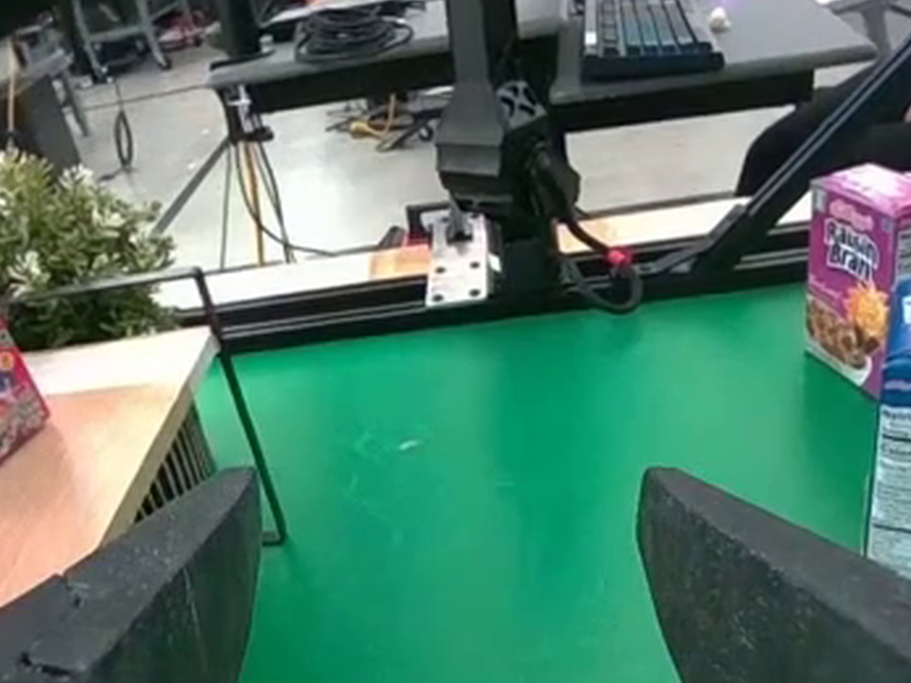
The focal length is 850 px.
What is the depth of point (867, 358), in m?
0.50
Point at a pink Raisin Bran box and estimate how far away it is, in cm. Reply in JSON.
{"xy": [883, 216], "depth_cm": 45.9}
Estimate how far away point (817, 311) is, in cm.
53.9
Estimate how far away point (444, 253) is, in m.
0.76
